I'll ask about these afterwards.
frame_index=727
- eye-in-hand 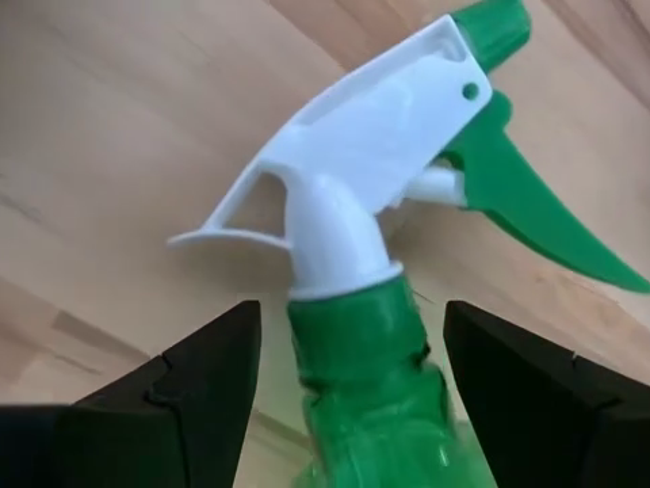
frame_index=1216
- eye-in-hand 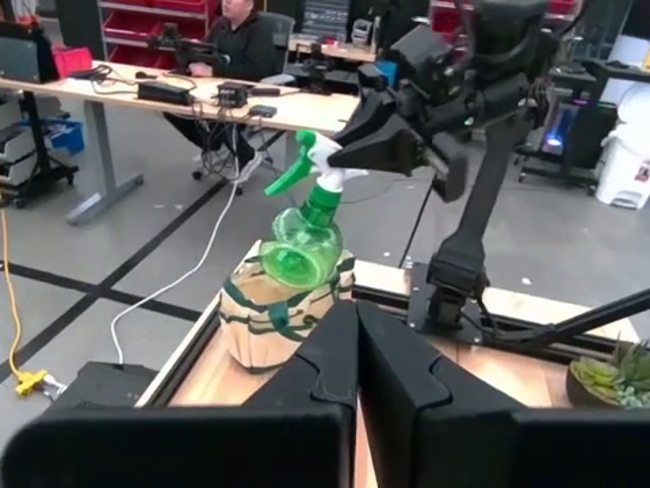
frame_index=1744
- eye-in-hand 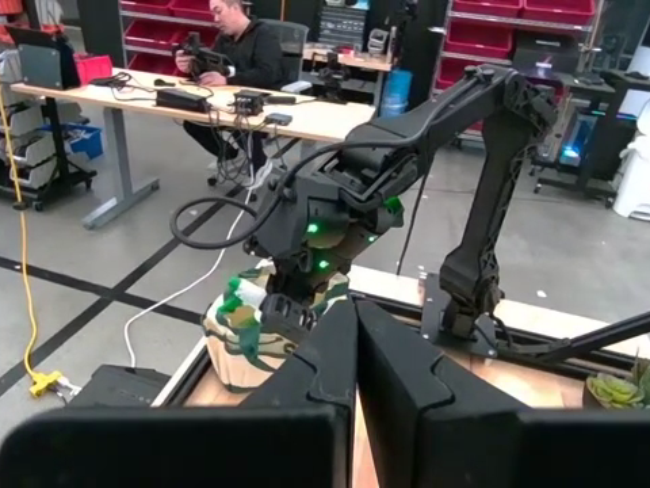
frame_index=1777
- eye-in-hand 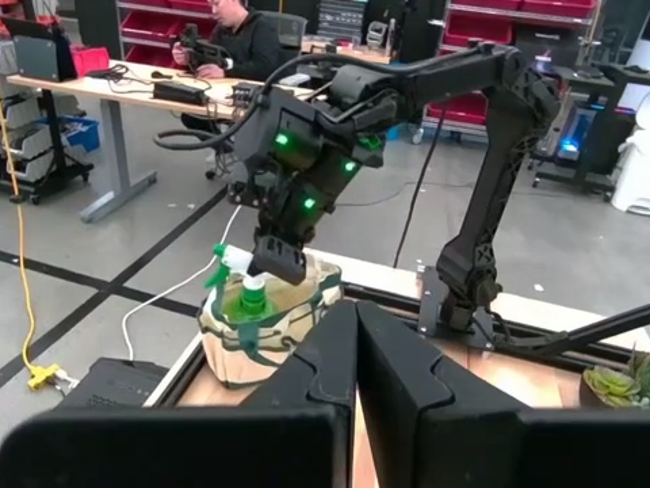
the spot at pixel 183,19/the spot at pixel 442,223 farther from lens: The spot at pixel 183,19
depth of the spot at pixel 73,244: 2.360 m
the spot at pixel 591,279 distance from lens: 2.623 m
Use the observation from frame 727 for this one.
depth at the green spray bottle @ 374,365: 0.090 m
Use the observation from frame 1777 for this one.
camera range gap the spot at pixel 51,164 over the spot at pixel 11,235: 0.405 m
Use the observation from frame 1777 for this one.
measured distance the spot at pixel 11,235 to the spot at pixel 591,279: 3.340 m
